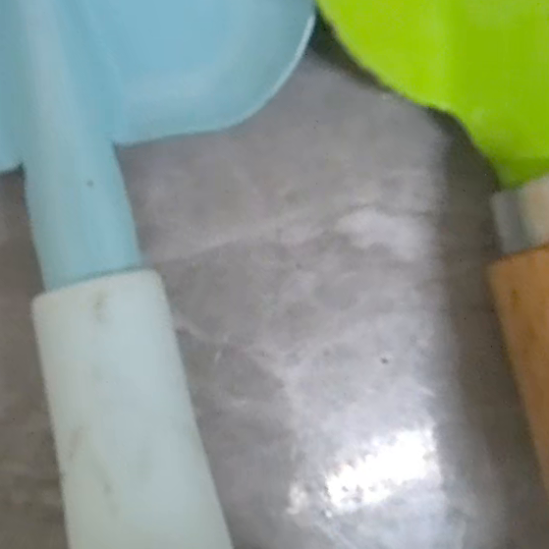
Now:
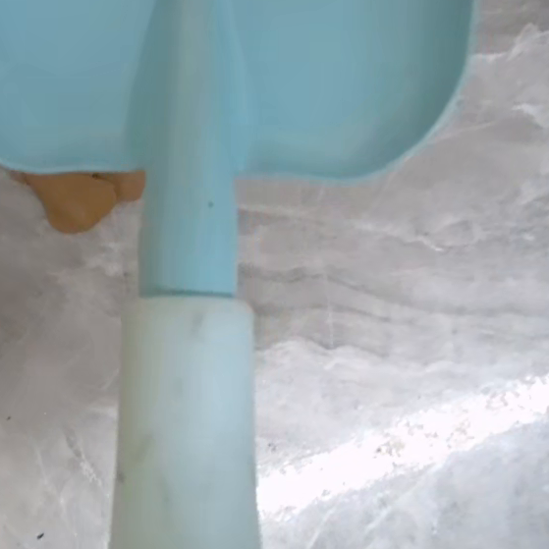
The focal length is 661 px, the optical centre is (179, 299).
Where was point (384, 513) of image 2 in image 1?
out of view
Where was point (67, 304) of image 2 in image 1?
out of view
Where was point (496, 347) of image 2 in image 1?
out of view
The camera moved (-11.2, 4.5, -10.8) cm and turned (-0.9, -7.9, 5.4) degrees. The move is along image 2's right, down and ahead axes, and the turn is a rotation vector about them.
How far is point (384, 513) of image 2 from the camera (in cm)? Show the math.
Match in image 1: out of view, so can't triangulate
Depth by eye ≈ 21.7 cm
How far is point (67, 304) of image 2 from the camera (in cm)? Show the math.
Match in image 1: out of view, so can't triangulate
Depth by eye ≈ 21.6 cm
